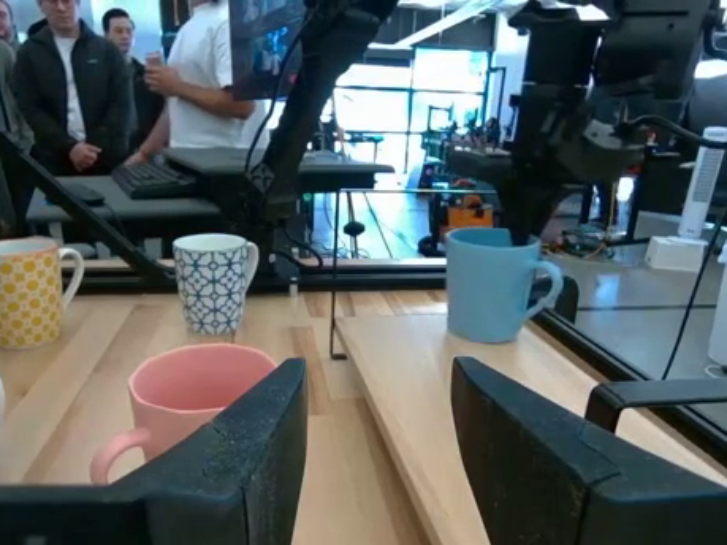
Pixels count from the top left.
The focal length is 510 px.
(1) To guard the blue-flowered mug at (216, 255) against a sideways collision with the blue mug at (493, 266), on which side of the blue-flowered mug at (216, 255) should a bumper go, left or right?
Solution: right
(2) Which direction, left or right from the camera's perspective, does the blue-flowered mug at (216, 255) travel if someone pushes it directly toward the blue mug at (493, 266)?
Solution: right
